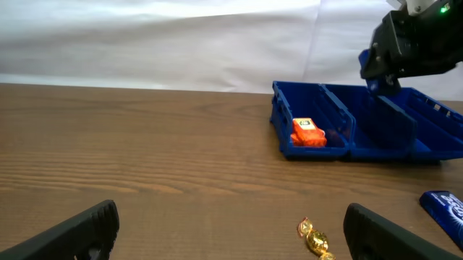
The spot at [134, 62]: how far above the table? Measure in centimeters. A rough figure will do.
about 7 centimeters

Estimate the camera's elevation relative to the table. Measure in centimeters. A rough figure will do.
about 25 centimeters

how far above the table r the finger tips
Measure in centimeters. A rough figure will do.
about 17 centimeters

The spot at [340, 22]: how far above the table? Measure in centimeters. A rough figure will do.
about 18 centimeters

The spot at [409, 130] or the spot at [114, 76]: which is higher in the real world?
the spot at [409, 130]

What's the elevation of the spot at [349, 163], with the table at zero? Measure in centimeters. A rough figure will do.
about 0 centimeters

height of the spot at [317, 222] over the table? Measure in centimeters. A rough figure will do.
about 0 centimeters

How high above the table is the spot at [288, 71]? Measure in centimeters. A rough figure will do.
about 7 centimeters

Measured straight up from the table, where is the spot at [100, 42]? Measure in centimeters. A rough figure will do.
about 11 centimeters

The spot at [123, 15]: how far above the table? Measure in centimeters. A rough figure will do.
about 17 centimeters

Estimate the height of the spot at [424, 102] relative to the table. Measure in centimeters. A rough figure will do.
about 8 centimeters

